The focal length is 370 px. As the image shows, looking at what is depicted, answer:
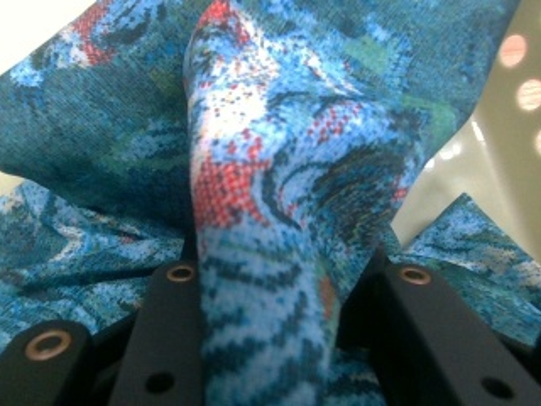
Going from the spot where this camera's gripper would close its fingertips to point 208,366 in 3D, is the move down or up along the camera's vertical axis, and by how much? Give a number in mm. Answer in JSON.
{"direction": "down", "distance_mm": 18}

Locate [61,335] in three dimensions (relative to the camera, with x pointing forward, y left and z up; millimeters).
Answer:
(59, 35, -23)

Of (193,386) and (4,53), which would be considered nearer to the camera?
(193,386)

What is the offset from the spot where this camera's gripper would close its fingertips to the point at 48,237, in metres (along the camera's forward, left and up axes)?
(-0.027, 0.056, -0.002)

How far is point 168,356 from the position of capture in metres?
0.056

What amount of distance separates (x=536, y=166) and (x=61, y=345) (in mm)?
152

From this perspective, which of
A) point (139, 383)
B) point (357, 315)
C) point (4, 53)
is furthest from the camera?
point (4, 53)

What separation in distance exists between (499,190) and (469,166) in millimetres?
13

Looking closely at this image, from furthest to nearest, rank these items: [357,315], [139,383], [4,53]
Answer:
1. [4,53]
2. [357,315]
3. [139,383]

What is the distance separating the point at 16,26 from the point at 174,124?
97 millimetres

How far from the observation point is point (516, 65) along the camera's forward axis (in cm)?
14.2

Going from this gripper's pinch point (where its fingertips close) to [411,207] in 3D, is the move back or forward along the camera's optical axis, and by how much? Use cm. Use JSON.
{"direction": "forward", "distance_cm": 2.7}

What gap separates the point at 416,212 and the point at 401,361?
85mm

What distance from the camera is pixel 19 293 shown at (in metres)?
0.080

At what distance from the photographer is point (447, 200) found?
0.138m

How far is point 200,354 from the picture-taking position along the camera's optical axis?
57 millimetres

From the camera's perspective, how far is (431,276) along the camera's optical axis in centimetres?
8.0

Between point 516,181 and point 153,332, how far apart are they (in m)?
0.129

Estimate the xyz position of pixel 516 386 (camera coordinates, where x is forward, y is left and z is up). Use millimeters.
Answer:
(53, -33, -25)

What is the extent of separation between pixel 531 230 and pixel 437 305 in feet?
0.268

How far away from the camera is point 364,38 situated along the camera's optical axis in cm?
7.3

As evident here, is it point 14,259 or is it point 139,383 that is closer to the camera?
point 139,383

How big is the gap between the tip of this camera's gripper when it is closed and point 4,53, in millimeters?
113

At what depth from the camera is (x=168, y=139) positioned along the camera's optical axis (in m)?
0.078

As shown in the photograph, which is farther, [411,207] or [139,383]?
[411,207]

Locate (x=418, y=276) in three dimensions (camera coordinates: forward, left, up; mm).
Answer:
(81, -31, -16)

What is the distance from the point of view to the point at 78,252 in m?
0.085
